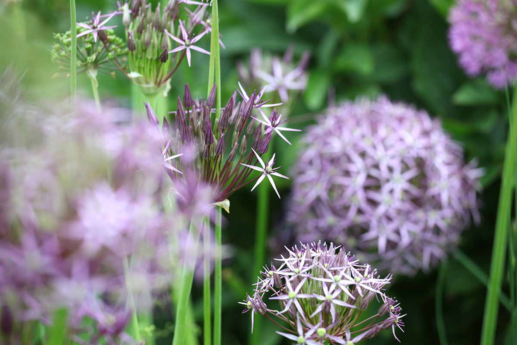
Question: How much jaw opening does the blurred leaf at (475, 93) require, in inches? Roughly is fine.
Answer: 1 inch.

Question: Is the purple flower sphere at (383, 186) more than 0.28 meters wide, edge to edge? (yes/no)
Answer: No.

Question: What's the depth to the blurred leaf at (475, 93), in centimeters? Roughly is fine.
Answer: 78 centimeters.

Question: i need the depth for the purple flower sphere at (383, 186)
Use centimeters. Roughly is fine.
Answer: 65 centimeters.

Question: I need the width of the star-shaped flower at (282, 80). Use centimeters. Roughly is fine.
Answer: 4 centimeters.

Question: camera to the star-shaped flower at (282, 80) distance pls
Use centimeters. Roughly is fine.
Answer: 64 centimeters.

